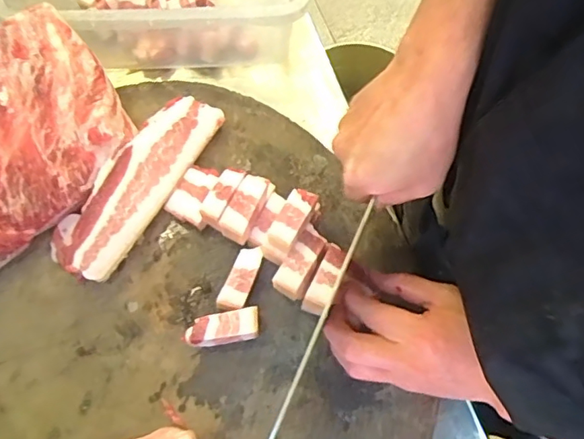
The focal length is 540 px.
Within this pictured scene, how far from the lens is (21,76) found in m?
0.46

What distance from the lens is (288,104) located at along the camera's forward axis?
0.68 meters

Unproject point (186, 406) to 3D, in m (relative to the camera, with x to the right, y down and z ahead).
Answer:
(-0.083, 0.147, 0.426)

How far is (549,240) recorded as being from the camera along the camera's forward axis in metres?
0.29

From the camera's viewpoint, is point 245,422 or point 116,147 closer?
point 245,422

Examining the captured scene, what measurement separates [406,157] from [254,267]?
16.6 centimetres

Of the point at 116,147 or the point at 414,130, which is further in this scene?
the point at 116,147

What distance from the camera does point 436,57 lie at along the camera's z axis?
12.74 inches

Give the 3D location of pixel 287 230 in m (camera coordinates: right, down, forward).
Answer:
(-0.003, 0.009, 0.424)

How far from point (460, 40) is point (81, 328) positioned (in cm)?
36.4

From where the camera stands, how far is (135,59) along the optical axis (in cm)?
62.8

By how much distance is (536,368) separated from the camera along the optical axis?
0.983 ft

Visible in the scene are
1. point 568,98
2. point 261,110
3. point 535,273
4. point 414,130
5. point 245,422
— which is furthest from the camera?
point 261,110

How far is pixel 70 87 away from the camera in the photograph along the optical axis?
466 millimetres

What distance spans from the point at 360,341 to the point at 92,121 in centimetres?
28.2

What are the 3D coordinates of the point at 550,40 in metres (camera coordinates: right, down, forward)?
(0.122, -0.084, 0.254)

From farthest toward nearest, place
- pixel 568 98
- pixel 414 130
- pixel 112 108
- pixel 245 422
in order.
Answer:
pixel 112 108 → pixel 245 422 → pixel 414 130 → pixel 568 98

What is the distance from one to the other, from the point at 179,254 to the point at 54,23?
0.776 ft

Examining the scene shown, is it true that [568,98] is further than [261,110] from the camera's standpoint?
No

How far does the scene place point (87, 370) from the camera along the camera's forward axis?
0.44 meters

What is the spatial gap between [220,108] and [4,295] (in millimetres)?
255

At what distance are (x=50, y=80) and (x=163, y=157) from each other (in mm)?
114

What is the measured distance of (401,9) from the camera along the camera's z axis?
5.684 ft
